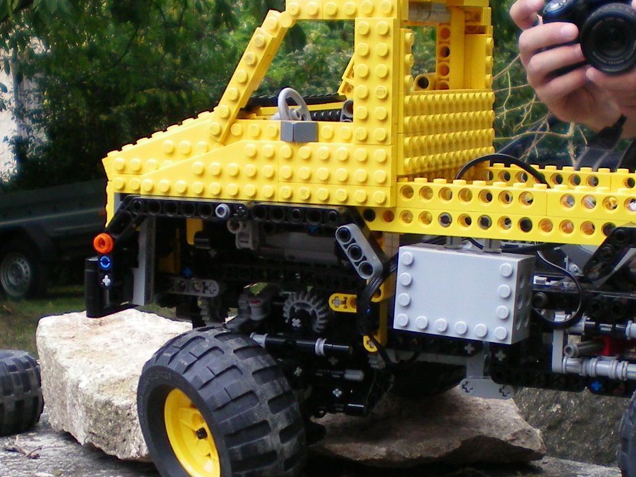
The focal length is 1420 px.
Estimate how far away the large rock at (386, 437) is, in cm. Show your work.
Opposite edges: (41, 391), (517, 406)
Actual size ~ 24.3 cm
Size in the image = sqrt((517 - 41)**2 + (406 - 391)**2) = 476 px
Depth = focal length * actual size / size in the image = 1420 * 24.3 / 476 = 72.5 cm
